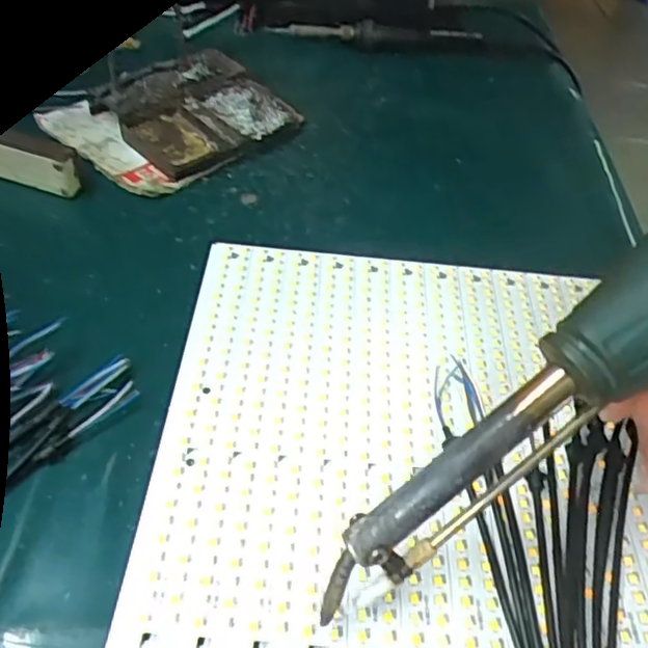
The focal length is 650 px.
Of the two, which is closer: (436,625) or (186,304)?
(436,625)

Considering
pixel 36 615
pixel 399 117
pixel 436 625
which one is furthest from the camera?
pixel 399 117

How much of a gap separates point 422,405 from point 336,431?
4.1 cm

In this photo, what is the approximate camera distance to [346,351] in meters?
0.300

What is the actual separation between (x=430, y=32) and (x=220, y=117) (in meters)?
0.219

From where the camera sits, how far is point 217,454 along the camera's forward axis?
0.259 meters

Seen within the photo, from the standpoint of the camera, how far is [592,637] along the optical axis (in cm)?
22.2

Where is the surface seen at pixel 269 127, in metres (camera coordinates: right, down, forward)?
(-0.038, -0.138, 0.457)

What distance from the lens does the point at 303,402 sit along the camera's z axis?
0.920 ft

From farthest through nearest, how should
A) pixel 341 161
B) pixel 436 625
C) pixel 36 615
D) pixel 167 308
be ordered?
pixel 341 161
pixel 167 308
pixel 36 615
pixel 436 625

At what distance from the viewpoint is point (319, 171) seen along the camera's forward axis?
455 millimetres

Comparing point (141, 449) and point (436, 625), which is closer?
point (436, 625)

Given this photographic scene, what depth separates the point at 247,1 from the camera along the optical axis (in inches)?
22.96

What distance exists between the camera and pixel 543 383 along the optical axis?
0.644 feet

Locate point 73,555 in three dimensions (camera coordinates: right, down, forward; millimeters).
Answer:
(-101, 93, 262)

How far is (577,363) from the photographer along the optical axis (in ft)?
0.624

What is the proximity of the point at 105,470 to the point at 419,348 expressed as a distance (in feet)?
0.500

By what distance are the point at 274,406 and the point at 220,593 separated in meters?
0.080

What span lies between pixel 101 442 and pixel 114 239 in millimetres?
140

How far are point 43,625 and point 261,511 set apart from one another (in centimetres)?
9.1

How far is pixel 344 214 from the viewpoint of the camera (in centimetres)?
42.6

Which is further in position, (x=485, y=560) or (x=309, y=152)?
(x=309, y=152)

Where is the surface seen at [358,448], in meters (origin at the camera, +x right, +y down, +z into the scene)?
(0.014, 0.051, 0.267)
